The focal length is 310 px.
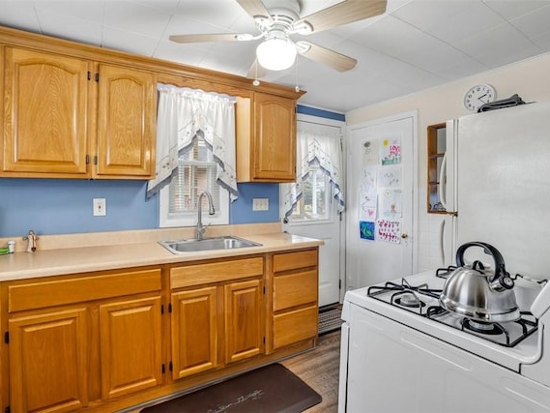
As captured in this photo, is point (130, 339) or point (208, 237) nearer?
point (130, 339)

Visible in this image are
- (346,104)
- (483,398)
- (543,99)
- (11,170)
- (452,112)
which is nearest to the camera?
(483,398)

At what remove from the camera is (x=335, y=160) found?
3.45 meters

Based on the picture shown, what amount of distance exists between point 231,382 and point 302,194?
185 cm

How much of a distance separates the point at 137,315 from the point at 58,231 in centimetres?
87

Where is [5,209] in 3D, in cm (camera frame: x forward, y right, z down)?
(195, -171, 2)

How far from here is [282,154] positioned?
2.71 meters

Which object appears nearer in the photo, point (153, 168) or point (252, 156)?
point (153, 168)

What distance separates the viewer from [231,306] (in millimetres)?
2099

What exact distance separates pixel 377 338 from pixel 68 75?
221 cm

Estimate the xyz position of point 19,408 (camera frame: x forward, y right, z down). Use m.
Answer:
(1.54, -1.28, 1.01)

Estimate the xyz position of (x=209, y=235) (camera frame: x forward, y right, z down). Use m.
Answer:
(2.65, -0.57, 0.25)

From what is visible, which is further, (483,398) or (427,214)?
(427,214)

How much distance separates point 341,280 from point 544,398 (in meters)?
2.89

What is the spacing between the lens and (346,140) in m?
3.57

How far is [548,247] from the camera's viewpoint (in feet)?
4.28

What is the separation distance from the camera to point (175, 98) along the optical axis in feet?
7.96

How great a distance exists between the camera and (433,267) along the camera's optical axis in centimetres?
277

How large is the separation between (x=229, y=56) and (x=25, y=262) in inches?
70.5

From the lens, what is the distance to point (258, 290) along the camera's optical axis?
2.21 meters

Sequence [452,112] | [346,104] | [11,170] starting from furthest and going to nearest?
1. [346,104]
2. [452,112]
3. [11,170]

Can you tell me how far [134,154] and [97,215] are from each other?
55cm

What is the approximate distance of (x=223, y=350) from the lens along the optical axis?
2.08 m
